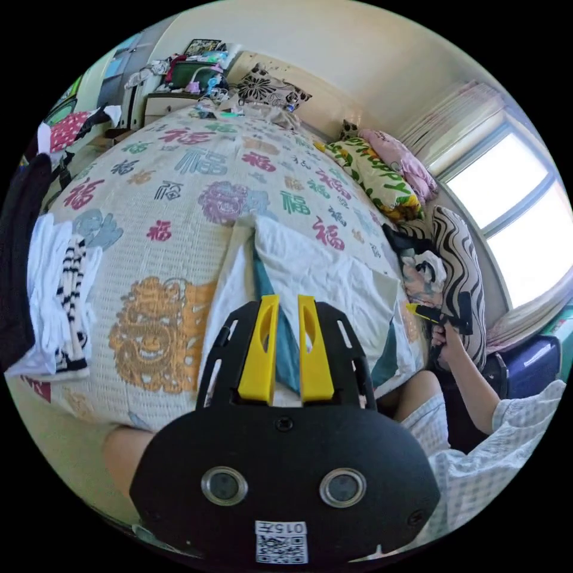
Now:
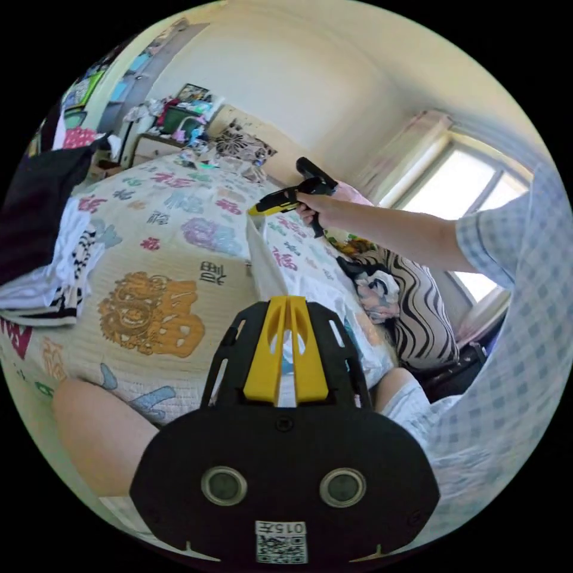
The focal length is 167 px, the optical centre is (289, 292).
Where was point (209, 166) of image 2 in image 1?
[232, 115]
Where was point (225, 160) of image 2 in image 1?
[251, 106]
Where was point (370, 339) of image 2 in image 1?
[409, 334]
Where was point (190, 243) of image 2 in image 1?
[212, 222]
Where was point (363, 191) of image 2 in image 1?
[412, 149]
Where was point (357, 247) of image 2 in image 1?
[404, 213]
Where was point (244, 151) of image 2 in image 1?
[272, 96]
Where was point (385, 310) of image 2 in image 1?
[429, 299]
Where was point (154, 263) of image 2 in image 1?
[166, 260]
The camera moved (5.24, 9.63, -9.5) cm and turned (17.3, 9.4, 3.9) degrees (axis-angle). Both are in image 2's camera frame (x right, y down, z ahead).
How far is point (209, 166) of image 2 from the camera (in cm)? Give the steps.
Same point in image 1: (232, 115)
Lens distortion: too large to triangulate
Depth: about 102.4 cm
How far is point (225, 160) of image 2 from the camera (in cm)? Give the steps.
Same point in image 1: (251, 106)
Lens distortion: too large to triangulate
Depth: about 120.9 cm
